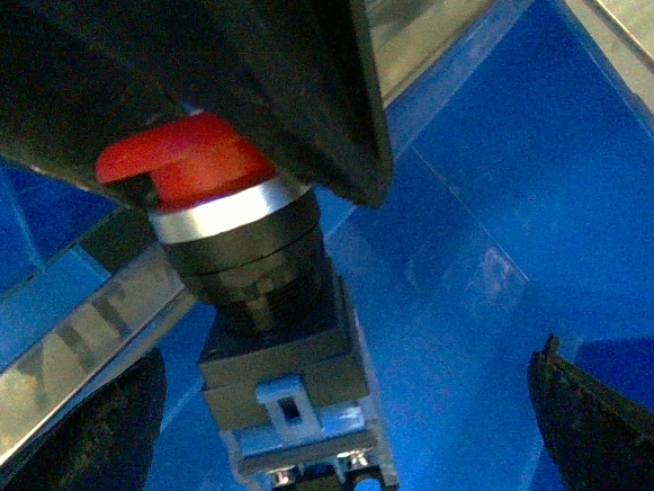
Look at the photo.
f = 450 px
| the blue bin at pixel x=517, y=231 L/R of the fingertips | right |
| forward reach from the jaw tips to the blue bin at pixel x=517, y=231 | 30.9 cm |
